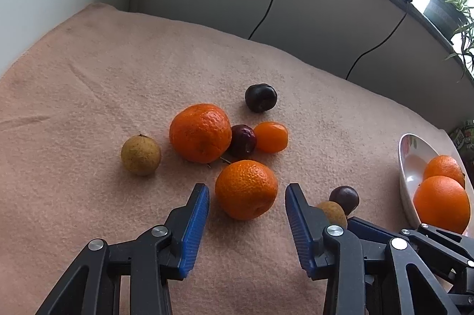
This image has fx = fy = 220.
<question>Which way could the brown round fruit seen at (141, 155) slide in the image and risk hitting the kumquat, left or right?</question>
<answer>Right</answer>
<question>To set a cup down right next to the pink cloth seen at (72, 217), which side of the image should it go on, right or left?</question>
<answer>Left</answer>
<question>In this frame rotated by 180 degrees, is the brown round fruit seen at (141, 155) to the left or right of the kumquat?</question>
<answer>Right</answer>
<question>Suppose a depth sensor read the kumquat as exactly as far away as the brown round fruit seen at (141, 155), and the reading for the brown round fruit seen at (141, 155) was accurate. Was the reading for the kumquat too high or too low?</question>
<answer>Too low</answer>
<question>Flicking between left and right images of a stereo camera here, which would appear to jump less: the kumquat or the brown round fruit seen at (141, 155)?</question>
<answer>The kumquat</answer>
